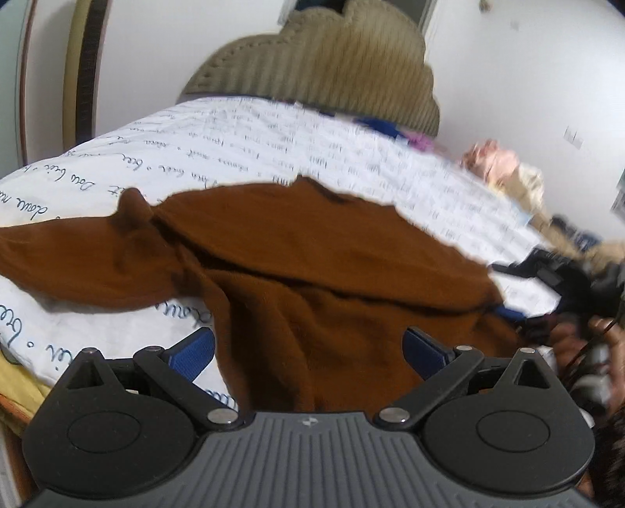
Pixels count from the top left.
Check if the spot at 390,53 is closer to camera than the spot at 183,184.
No

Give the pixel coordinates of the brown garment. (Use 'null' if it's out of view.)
312,265

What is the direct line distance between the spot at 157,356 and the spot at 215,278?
122 mm

